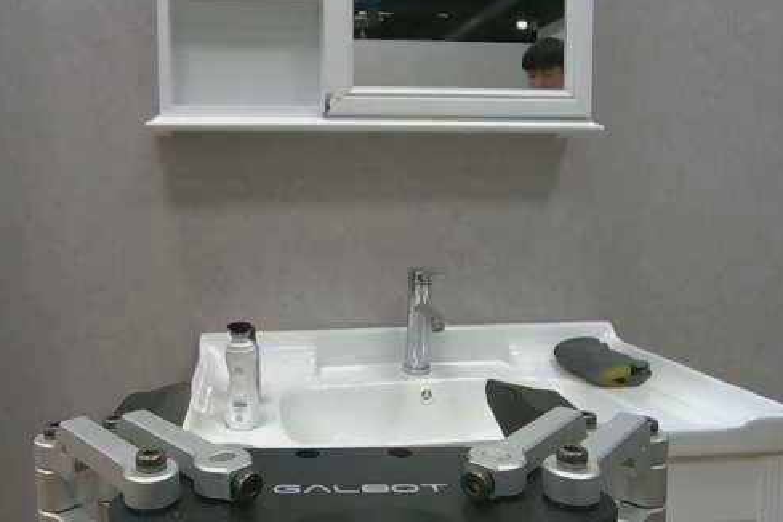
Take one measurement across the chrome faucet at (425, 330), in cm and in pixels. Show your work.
Physical size ≈ 19.4 cm
Edge pixels: (423, 374), (429, 270)
Apparent size = √((429 − 423)² + (374 − 270)²) = 104 px
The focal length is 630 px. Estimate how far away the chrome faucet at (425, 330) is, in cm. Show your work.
Distance from the camera = focal length × physical size / apparent size = 630 × 19.4 / 104 = 117.5 cm
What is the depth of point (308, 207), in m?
1.19
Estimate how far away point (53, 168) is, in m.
1.14
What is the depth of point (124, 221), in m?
1.16
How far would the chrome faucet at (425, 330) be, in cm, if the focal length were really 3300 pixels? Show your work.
Distance from the camera = focal length × physical size / apparent size = 3300 × 19.4 / 104 = 615.6 cm
